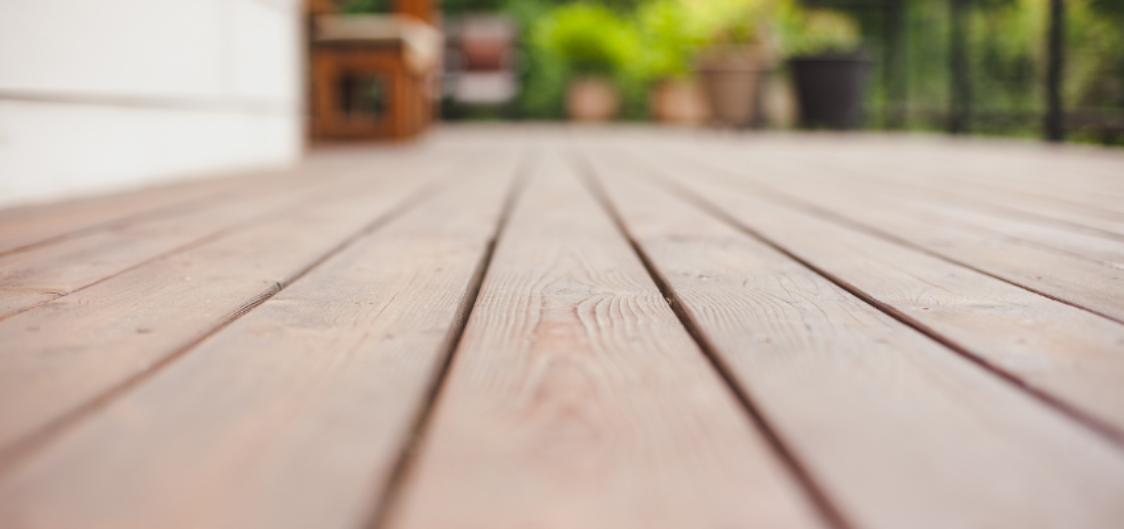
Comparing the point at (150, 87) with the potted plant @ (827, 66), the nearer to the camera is the point at (150, 87).
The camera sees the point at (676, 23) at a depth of 6.21 m.
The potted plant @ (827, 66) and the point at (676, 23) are 1.55 m apart.
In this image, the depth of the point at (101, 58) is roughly 2.54 m.
